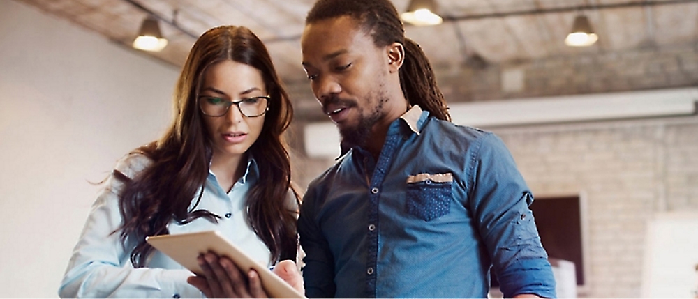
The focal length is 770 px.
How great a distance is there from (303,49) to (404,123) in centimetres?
26

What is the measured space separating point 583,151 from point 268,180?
482 centimetres

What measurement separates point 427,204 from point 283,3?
361cm

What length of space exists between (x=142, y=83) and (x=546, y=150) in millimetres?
3335

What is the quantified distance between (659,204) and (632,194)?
220mm

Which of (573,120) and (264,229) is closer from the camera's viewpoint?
(264,229)

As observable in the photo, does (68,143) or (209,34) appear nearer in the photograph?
(209,34)

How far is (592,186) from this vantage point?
6293mm

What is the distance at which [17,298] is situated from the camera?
15.0 feet

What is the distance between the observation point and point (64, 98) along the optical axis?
5043 millimetres

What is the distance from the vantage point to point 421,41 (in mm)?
5863

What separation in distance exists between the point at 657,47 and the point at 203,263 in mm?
5563

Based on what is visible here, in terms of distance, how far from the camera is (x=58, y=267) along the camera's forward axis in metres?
4.95

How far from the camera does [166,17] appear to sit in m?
5.14

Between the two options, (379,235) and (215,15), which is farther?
(215,15)

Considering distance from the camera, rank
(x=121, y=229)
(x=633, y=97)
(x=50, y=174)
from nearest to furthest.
(x=121, y=229) → (x=50, y=174) → (x=633, y=97)

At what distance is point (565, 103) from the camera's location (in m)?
5.96

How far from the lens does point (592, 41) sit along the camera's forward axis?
4.95 m

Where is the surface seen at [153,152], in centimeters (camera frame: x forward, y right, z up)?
(198, -50, -1)

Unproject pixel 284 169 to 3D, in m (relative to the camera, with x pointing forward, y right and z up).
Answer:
(2.05, -0.17, -0.05)

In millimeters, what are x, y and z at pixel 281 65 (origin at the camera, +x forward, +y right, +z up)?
(6652, -583, 725)

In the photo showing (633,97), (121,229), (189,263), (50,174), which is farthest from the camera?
(633,97)

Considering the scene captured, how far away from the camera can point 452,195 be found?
147 centimetres
